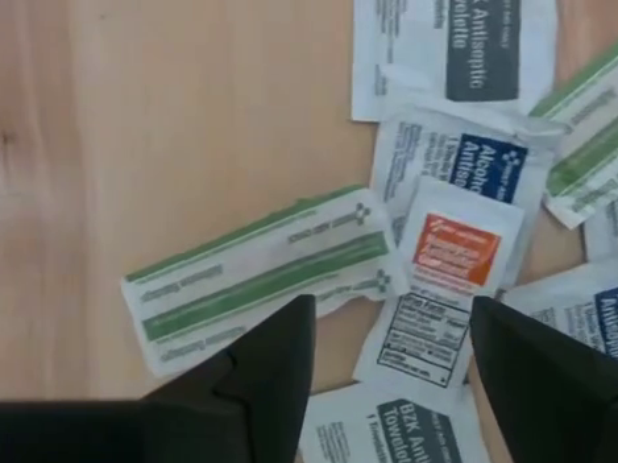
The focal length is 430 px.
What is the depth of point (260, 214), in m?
0.127
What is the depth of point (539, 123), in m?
0.117
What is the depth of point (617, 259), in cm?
11.7
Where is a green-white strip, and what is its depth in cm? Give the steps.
Pixel: (366, 248)
Edges: (145, 332), (383, 240)
Apparent span = sqrt((383 - 145)^2 + (332 - 240)^2) = 255 px
True span ≈ 7.9 cm
Depth = focal length * true span / apparent span = 430 * 7.9 / 255 = 13.3 cm
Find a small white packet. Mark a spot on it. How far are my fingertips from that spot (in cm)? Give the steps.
Where the fingertips would meet: pixel (393, 312), depth ≈ 10.9 cm
Small white packet: pixel (463, 226), depth ≈ 12.1 cm
Forward = object depth - fingertip depth = 12.1 - 10.9 = 1.2 cm
Right of the fingertips ≈ 2.1 cm
Down from the fingertips ≈ -2.2 cm
Straight-line distance = sqrt(forward^2 + right^2 + down^2) = sqrt(1.2^2 + 2.1^2 + (-2.2)^2) = 3.3 cm
